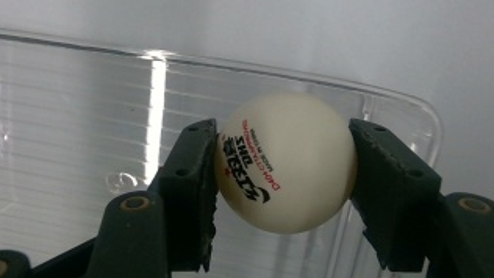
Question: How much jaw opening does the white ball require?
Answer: ~3.5 centimetres.

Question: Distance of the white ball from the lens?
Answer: ~7.5 centimetres.

